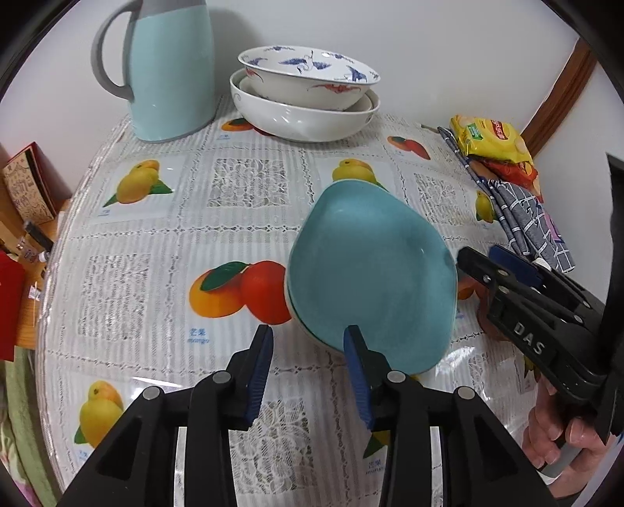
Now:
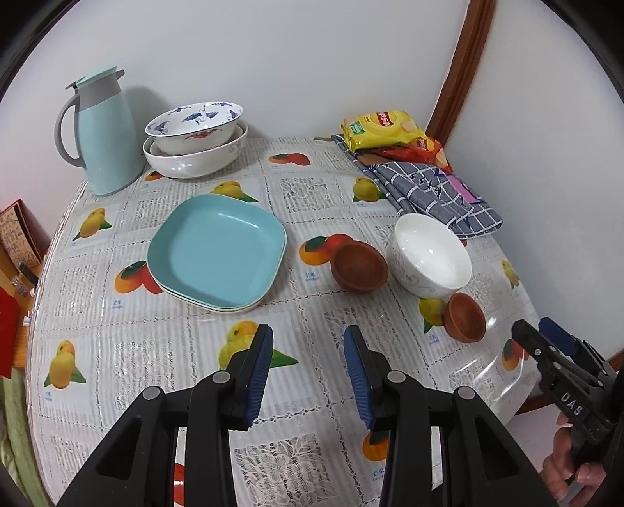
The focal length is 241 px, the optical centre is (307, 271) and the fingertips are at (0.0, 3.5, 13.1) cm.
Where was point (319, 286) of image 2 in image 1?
[465, 326]
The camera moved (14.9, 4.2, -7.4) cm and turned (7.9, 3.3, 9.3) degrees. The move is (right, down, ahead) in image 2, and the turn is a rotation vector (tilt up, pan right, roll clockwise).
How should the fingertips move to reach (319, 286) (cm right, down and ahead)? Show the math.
In image 1: (465, 326)
Lens distortion: too large to triangulate
Depth by eye ≈ 28.1 cm
Right of the camera = (x - centre x) * depth / focal length = (319 - 307) * 28.1 / 241 = 1.4 cm
Down from the camera = (y - centre y) * depth / focal length = (286 - 271) * 28.1 / 241 = 1.7 cm
Offset = (right, down, depth) - fingertips = (1.4, 1.7, 28.1) - (0.0, 3.5, 13.1) = (1.4, -1.8, 15.0) cm
If I closed now, would that point be between the fingertips? no
